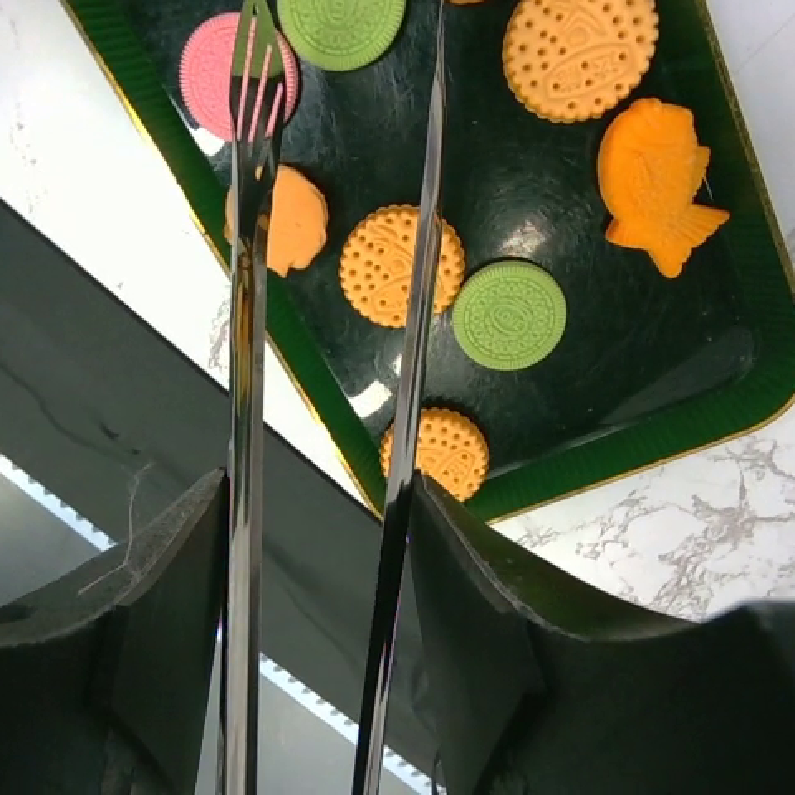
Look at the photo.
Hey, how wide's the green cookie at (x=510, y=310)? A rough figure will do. Probably around 4 cm.
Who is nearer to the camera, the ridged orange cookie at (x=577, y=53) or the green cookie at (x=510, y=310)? The ridged orange cookie is closer to the camera.
